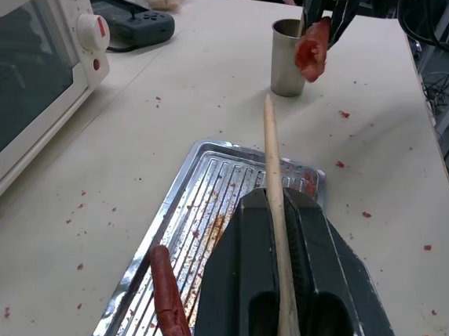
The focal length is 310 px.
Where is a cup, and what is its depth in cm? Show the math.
Position in the image: (288, 57)
Opposite edges: (287, 19), (287, 96)
Size in pixels = 96 - 19 = 77 px
Real size: about 9.7 cm
Distance from the camera = focal length * real size / size in pixels = 310 * 9.7 / 77 = 39.1 cm
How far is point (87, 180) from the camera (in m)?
0.298
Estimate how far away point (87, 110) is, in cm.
37.5
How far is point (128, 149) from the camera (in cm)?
33.1
